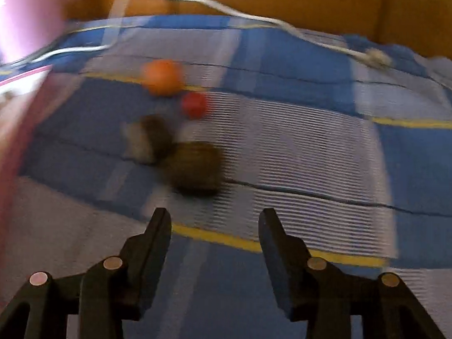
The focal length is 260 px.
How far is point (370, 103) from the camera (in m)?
0.246
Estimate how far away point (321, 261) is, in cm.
7.5
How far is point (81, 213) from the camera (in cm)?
17.2
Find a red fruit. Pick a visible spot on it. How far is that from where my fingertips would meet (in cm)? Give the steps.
Where the fingertips would meet: pixel (216, 216), depth ≈ 12.9 cm
Red fruit: pixel (195, 102), depth ≈ 23.2 cm
Ahead = object depth - fingertip depth = 23.2 - 12.9 = 10.3 cm
Right of the fingertips ≈ -1.8 cm
Down from the fingertips ≈ -7.6 cm
Distance = √(ahead² + right² + down²) = √(10.3² + (-1.8)² + (-7.6)²) = 12.9 cm
